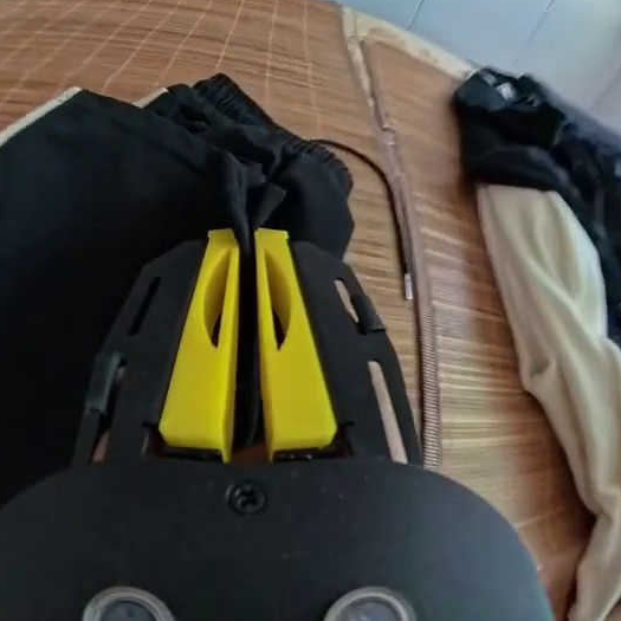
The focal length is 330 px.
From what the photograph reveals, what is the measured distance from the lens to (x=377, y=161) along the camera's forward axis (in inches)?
13.96

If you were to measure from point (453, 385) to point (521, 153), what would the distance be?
0.964ft

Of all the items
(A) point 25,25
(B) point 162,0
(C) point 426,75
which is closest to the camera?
(A) point 25,25

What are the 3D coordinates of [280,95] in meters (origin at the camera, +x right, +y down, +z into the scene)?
(-0.030, -0.268, 0.356)

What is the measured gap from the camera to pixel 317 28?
1.610ft

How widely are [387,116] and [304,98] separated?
0.13 m

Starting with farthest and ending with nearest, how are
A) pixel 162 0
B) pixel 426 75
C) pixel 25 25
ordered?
pixel 426 75, pixel 162 0, pixel 25 25

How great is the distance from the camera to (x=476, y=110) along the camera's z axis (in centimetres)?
46.3

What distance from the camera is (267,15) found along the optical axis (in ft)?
1.51

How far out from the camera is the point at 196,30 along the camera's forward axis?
1.232ft

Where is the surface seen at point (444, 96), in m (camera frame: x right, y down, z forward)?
(0.277, -0.397, 0.532)

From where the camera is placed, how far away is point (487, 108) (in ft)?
1.47

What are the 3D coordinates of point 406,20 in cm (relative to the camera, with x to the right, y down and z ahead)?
(45.0, -113.8, 99.2)

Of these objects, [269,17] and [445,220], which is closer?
[445,220]

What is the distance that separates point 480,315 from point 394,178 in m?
0.17

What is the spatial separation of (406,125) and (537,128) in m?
0.21

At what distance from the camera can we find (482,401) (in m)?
0.27

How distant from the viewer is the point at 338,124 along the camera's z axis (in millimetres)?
364

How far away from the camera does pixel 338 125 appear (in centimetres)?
36.3

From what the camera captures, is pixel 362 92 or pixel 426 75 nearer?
pixel 362 92

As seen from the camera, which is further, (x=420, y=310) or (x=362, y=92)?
(x=362, y=92)

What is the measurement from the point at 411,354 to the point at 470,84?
63.4 cm

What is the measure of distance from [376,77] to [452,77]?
280 mm
